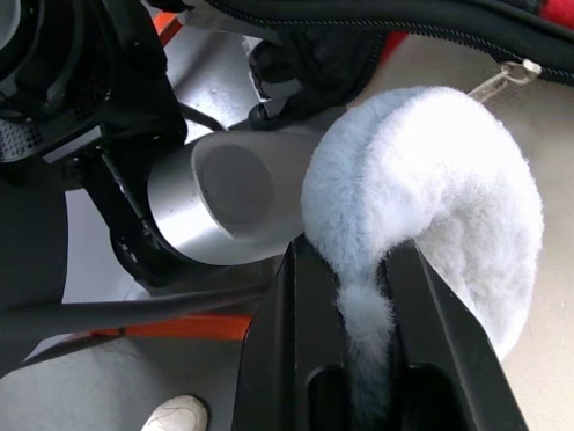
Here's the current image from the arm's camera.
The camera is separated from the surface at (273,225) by 317 mm.
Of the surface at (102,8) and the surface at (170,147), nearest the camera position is the surface at (102,8).
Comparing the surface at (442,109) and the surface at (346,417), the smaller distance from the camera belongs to the surface at (346,417).
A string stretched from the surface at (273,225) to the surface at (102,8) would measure 169 mm.
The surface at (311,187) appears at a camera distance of 82 mm.
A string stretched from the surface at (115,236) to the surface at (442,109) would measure 265 mm.
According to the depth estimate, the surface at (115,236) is 307 mm from the camera.
